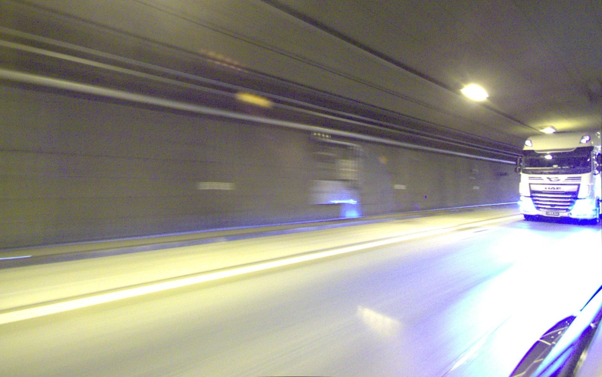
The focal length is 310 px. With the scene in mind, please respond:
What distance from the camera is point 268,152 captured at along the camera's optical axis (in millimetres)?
10660

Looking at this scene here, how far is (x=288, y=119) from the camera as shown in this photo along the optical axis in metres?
10.8

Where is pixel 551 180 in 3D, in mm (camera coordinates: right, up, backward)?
(10864, 185, -13262)

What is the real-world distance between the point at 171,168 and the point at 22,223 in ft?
10.7

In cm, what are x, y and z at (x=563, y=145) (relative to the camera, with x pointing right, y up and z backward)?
(1112, 159, -1300)

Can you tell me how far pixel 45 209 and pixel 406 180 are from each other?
14779mm

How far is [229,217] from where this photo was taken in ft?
31.5

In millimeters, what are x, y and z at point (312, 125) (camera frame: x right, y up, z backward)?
(590, 2127, -11540)

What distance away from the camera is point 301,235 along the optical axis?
364 inches

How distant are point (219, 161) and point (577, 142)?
14.2m

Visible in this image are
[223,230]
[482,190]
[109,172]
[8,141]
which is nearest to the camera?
[8,141]

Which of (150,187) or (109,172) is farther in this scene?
(150,187)

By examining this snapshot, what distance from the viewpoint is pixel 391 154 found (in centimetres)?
1556

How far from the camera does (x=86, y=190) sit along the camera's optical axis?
7.18 metres

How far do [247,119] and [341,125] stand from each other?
479 cm

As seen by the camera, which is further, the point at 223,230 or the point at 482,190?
the point at 482,190

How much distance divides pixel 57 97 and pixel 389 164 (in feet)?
43.0

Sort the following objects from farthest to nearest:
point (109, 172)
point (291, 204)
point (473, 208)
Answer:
point (473, 208), point (291, 204), point (109, 172)

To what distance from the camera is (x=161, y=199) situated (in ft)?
27.3

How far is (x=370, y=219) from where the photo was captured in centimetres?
1262

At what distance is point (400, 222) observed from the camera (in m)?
12.6

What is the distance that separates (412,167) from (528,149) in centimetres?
508

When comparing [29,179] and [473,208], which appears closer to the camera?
[29,179]
